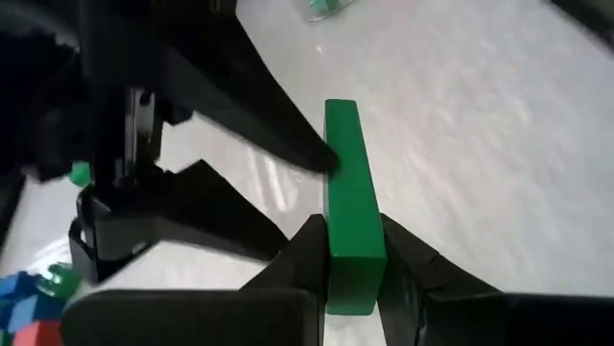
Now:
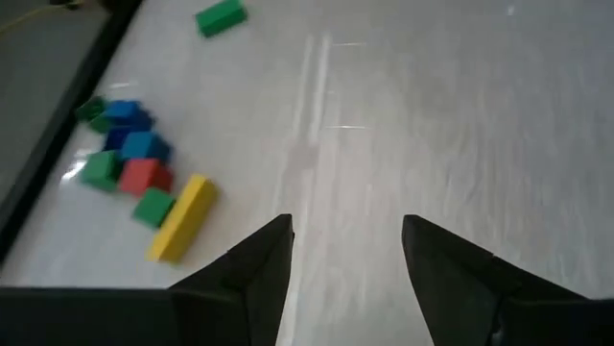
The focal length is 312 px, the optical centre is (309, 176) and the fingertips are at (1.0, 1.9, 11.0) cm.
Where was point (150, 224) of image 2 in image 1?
out of view
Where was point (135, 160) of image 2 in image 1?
[20, 329]
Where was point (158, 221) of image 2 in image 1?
out of view
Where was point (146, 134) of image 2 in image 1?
[29, 299]
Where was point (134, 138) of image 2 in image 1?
[19, 308]
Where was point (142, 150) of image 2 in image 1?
[27, 316]
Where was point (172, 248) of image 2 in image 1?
out of view
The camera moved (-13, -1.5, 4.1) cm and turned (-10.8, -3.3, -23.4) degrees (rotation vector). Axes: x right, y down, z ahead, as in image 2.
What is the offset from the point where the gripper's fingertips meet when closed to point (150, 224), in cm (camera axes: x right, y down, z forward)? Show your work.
Match in image 1: out of view, so can't triangulate
Depth by eye ≈ 25.3 cm
Right of the camera ≈ -13.1 cm
Down from the camera ≈ 3.9 cm
Offset = (right, down, depth) - fingertips = (-13.1, 3.9, 25.3) - (1.0, 1.9, 11.0) = (-14.1, 2.0, 14.3) cm
Is that point where the fingertips would close? no
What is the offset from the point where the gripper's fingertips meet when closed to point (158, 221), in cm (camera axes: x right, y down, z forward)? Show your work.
Match in image 1: out of view, so can't triangulate
Depth by eye ≈ 25.0 cm
Right of the camera = (x - centre x) · depth / focal length = (158 - 309) · 25.0 / 312 = -12.1 cm
Down from the camera = (y - centre y) · depth / focal length = (221 - 176) · 25.0 / 312 = 3.6 cm
Offset = (right, down, depth) - fingertips = (-12.1, 3.6, 25.0) - (1.0, 1.9, 11.0) = (-13.1, 1.7, 14.0) cm
Is that point where the fingertips would close? no
